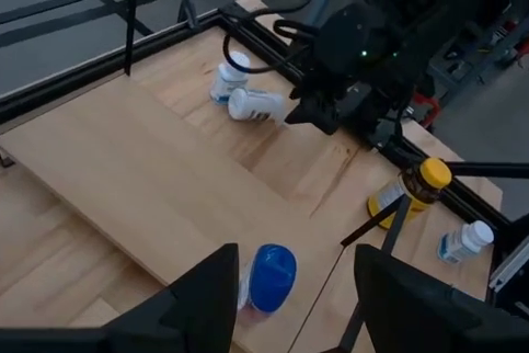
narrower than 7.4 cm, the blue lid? yep
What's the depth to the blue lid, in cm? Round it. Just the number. 33
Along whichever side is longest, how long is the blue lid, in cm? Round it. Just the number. 6
